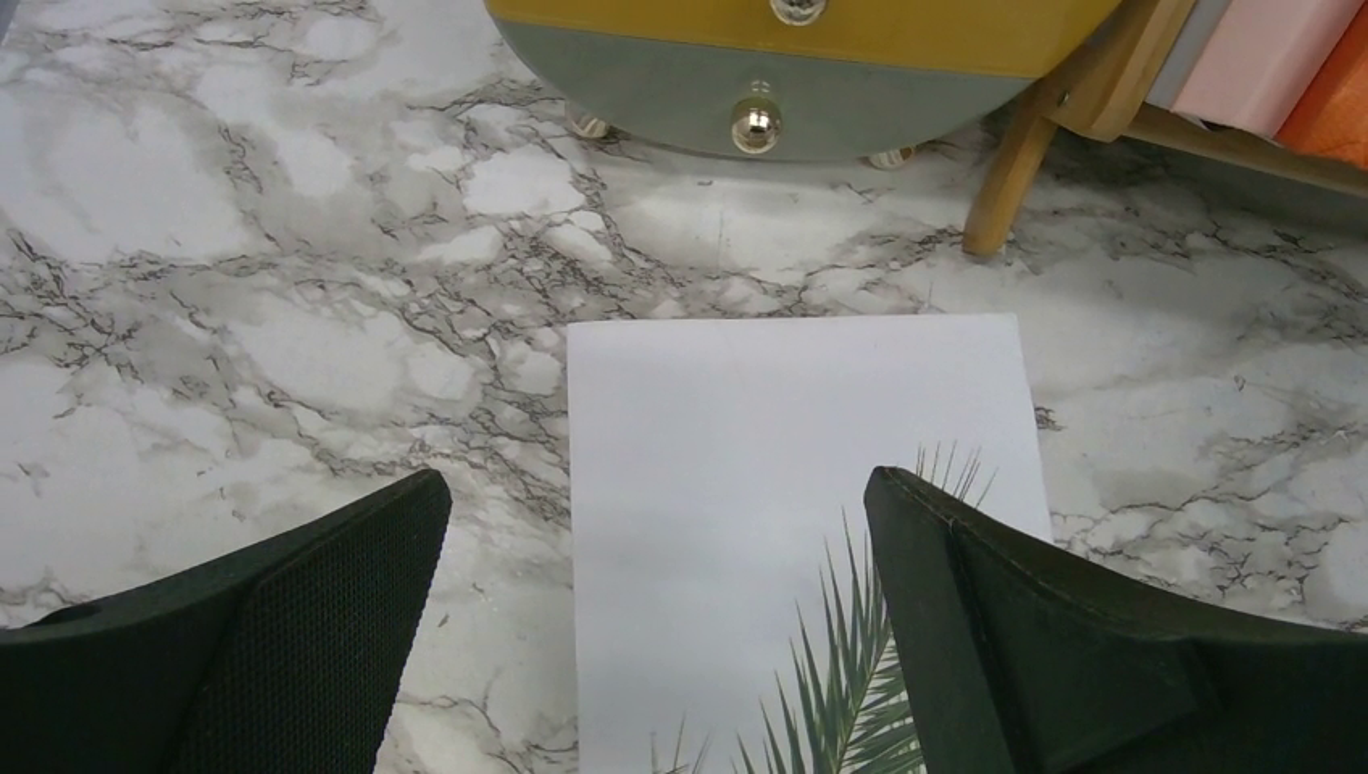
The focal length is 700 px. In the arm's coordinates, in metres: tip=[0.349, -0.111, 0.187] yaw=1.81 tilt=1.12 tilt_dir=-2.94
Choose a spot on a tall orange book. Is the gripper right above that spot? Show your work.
Tall orange book: at (1323, 129)
Spot straight below the gripper: (646, 515)
Error right in the picture ≈ 0.205 m
Error up in the picture ≈ 0.111 m
Picture right, in the arm's axes = (cos(yaw), sin(yaw)) = (cos(1.81), sin(1.81)) = (-0.237, 0.972)
Picture up, in the arm's axes = (-sin(yaw), cos(yaw)) = (-0.972, -0.237)
Move = error right * picture right + error up * picture up = 0.205 * (-0.237, 0.972) + 0.111 * (-0.972, -0.237) = (-0.156, 0.173) m
Target = tip + move = (0.349, -0.111) + (-0.156, 0.173) = (0.193, 0.062) m
Length of the move = sqrt((-0.156)^2 + 0.173^2) = 0.233 m
Lined up (within 0.02 m)? 0.233 >= 0.02, so no
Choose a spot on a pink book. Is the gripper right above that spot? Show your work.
Pink book: at (1275, 36)
Spot straight below the gripper: (646, 515)
Error right in the picture ≈ 0.188 m
Error up in the picture ≈ 0.136 m
Picture right, in the arm's axes = (cos(yaw), sin(yaw)) = (cos(1.81), sin(1.81)) = (-0.237, 0.972)
Picture up, in the arm's axes = (-sin(yaw), cos(yaw)) = (-0.972, -0.237)
Move = error right * picture right + error up * picture up = 0.188 * (-0.237, 0.972) + 0.136 * (-0.972, -0.237) = (-0.177, 0.151) m
Target = tip + move = (0.349, -0.111) + (-0.177, 0.151) = (0.172, 0.040) m
Length of the move = sqrt((-0.177)^2 + 0.151^2) = 0.233 m
Lined up (within 0.02 m)? 0.233 >= 0.02, so no
